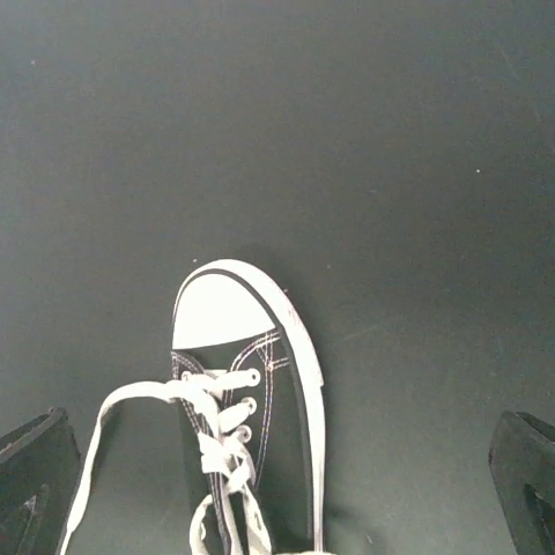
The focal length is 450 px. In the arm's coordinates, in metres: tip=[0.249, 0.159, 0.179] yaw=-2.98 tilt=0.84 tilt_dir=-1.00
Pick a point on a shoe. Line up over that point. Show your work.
Shoe: pixel (245, 384)
Where the gripper would land: (408, 425)
Offset right in the picture ≈ -0.084 m
Offset up in the picture ≈ 0.023 m
Picture right, in the arm's axes = (cos(yaw), sin(yaw)) = (cos(-2.98), sin(-2.98)) = (-0.987, -0.161)
Picture up, in the arm's axes = (-sin(yaw), cos(yaw)) = (0.161, -0.987)
Move = offset right * picture right + offset up * picture up = -0.084 * (-0.987, -0.161) + 0.023 * (0.161, -0.987) = (0.087, -0.009) m
New position = tip + move = (0.249, 0.159) + (0.087, -0.009) = (0.336, 0.150) m
Distance to move = sqrt(0.087^2 + (-0.009)^2) = 0.087 m
Already lined up (within 0.02 m)? 0.087 >= 0.02, so no
